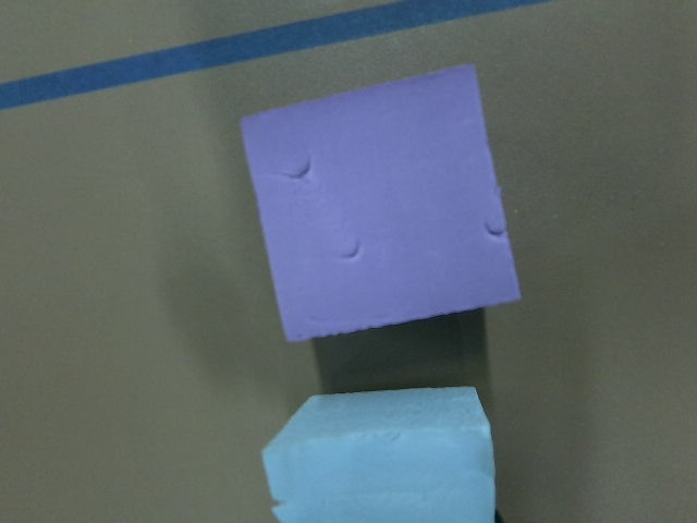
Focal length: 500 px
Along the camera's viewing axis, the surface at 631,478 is 18.4 cm out.
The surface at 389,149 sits 12.6 cm from the camera.
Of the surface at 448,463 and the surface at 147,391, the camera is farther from the surface at 147,391.
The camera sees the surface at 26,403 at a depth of 20.7 cm.
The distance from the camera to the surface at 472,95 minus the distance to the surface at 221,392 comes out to -7.5 cm.
